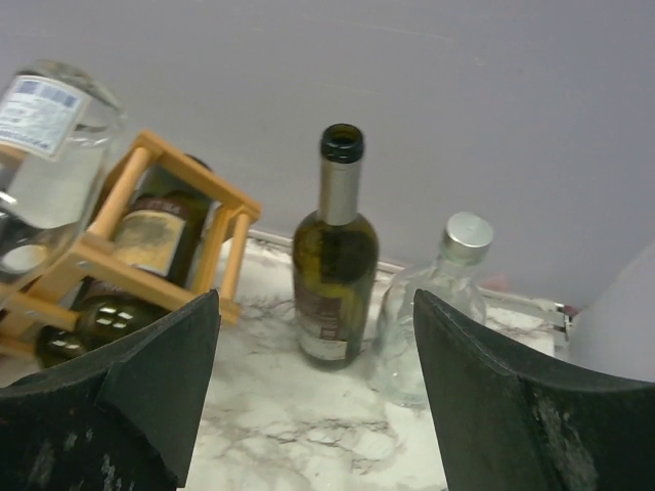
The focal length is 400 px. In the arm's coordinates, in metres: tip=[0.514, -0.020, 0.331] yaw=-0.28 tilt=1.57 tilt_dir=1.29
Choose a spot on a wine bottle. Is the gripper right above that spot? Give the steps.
Wine bottle: pixel (335, 240)
Spot straight below the gripper: (311, 477)
Gap right in the image ≈ 0.014 m
Gap up in the image ≈ 0.117 m
Image right, in the arm's axes = (cos(yaw), sin(yaw)) = (cos(-0.28), sin(-0.28)) = (0.961, -0.276)
Image up, in the arm's axes = (-sin(yaw), cos(yaw)) = (0.276, 0.961)
Move = gap right × image right + gap up × image up = 0.014 × (0.961, -0.276) + 0.117 × (0.276, 0.961) = (0.046, 0.109) m
New position = tip + move = (0.514, -0.020) + (0.046, 0.109) = (0.560, 0.089) m
Distance to move = √(0.046² + 0.109²) = 0.118 m
Lined up (within 0.02 m)? 0.118 ≥ 0.02, so no
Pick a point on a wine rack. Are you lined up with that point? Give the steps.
Wine rack: pixel (35, 307)
Spot straight below the gripper: (311, 477)
Gap right in the image ≈ -0.218 m
Gap up in the image ≈ 0.084 m
Image right, in the arm's axes = (cos(yaw), sin(yaw)) = (cos(-0.28), sin(-0.28)) = (0.961, -0.276)
Image up, in the arm's axes = (-sin(yaw), cos(yaw)) = (0.276, 0.961)
Move = gap right × image right + gap up × image up = -0.218 × (0.961, -0.276) + 0.084 × (0.276, 0.961) = (-0.186, 0.141) m
New position = tip + move = (0.514, -0.020) + (-0.186, 0.141) = (0.328, 0.121) m
Distance to move = √((-0.186)² + 0.141²) = 0.233 m
Lined up (within 0.02 m)? 0.233 ≥ 0.02, so no
